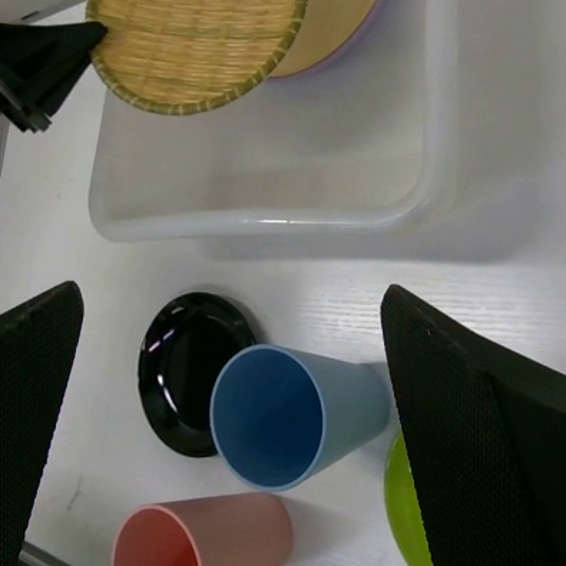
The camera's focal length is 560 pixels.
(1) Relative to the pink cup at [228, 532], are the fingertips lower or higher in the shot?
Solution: In the shot, the fingertips appear higher than the pink cup at [228, 532].
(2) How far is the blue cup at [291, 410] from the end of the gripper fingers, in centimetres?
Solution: Looks like 30.1 cm.
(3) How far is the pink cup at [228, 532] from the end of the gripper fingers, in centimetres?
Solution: Looks like 31.3 cm.
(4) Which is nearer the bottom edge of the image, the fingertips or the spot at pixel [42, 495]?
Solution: The spot at pixel [42, 495] is nearer the bottom of the image than the fingertips.
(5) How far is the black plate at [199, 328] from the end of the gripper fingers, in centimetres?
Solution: Looks like 39.9 cm.
